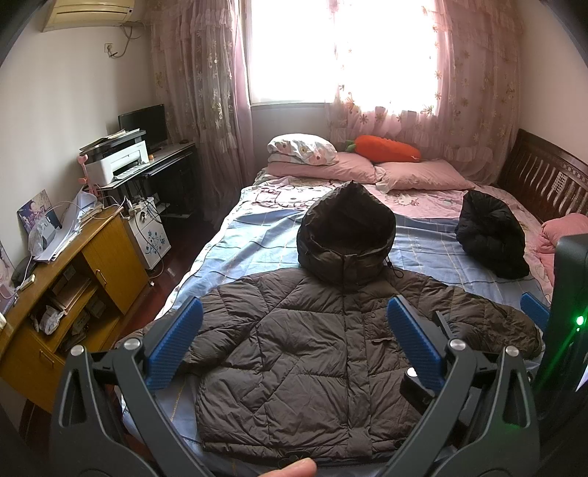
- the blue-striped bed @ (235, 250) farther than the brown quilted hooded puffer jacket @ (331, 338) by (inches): 12
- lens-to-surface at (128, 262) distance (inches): 42
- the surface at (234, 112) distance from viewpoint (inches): 56
